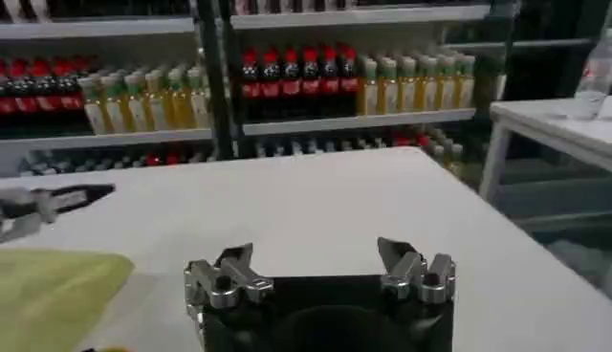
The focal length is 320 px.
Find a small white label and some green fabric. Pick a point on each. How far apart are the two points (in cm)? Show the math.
Small white label: at (92, 109), depth ≈ 109.4 cm
Green fabric: at (60, 285), depth ≈ 35.4 cm
Difference in the image plane ≈ 60.5 cm
Depth difference = 109.4 − 35.4 = 74.0 cm
Straight-line distance = √(difference in the image plane² + depth difference²) = √(60.5² + 74.0²) = 95.6 cm
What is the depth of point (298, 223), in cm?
47.2
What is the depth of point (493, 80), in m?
1.112
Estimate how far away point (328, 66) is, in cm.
112.9
